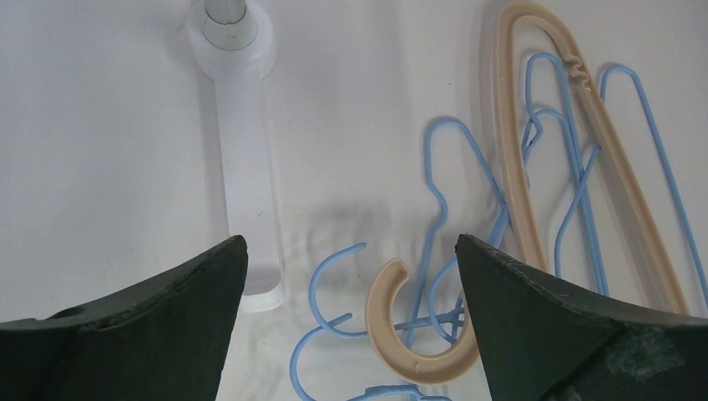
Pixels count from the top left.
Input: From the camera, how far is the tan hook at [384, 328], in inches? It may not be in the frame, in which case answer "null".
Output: 8.3
